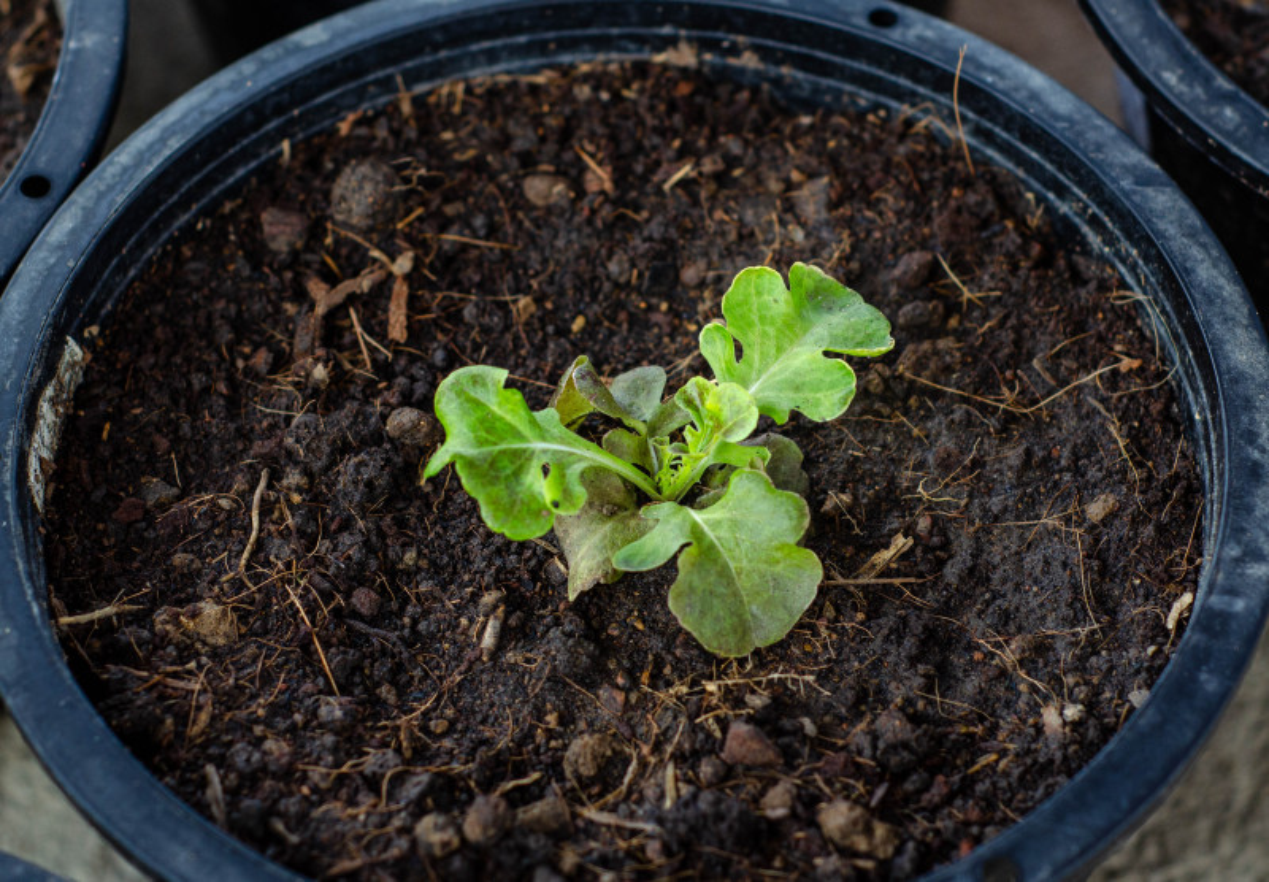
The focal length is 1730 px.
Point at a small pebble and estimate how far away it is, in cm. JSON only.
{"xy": [857, 830], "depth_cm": 32.2}
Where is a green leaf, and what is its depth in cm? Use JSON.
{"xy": [514, 454], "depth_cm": 34.0}
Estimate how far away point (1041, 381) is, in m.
0.390
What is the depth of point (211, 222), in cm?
41.0
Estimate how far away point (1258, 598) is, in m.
0.323
